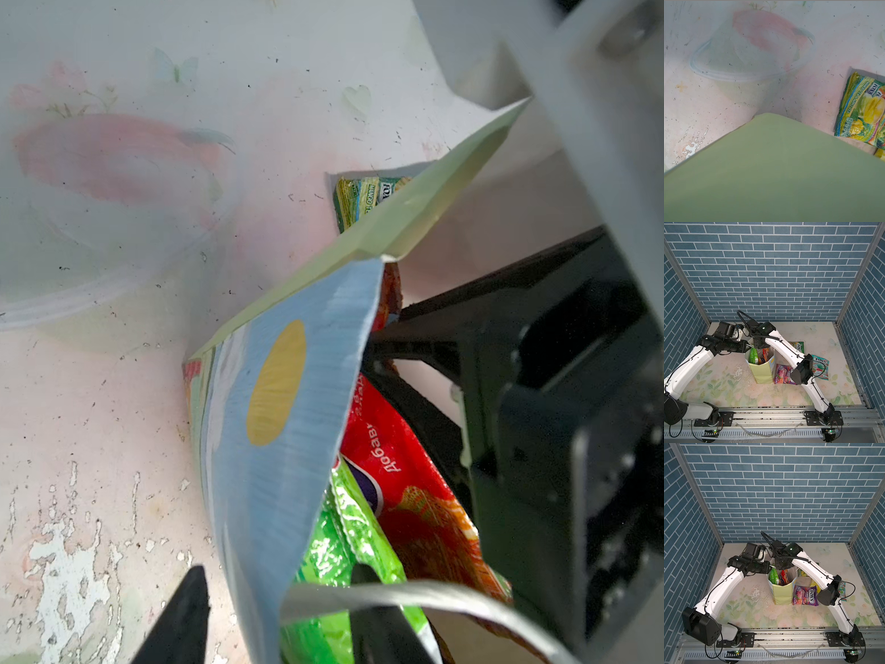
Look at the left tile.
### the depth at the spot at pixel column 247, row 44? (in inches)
Its depth is about 15.3 inches.

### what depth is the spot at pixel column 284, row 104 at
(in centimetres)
Close to 39.5 centimetres.

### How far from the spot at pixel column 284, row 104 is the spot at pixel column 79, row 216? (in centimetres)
22.6 centimetres

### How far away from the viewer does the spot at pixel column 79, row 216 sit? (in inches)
Looks like 11.3 inches.

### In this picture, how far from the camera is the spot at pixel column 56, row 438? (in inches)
Close to 10.0 inches.

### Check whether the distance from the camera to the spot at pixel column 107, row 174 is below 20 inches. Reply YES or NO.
YES

